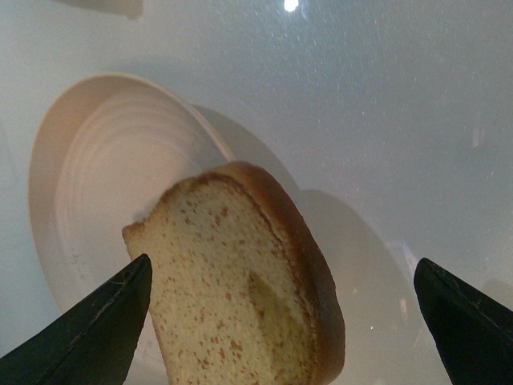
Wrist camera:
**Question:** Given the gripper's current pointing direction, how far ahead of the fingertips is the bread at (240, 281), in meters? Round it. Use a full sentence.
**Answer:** Measured along the approach axis, the fingertips are short of the bread at (240, 281) by 0.02 m.

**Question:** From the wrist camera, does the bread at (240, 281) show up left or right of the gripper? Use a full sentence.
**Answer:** Compared with the jaws, the bread at (240, 281) is off to the left.

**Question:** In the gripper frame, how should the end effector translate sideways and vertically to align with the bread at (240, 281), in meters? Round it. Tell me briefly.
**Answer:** Move 0.01 m left and 0.03 m down.

